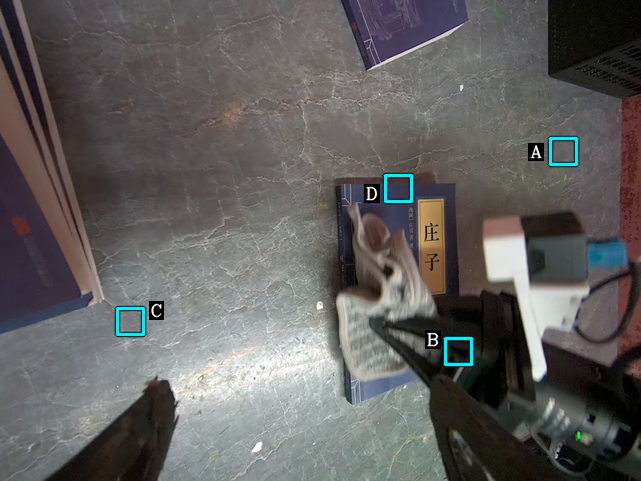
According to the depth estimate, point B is 20.0 centimetres from the camera.
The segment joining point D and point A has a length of 35.5 centimetres.
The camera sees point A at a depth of 44.1 centimetres.
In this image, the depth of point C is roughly 17.1 centimetres.
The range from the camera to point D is 26.5 centimetres.
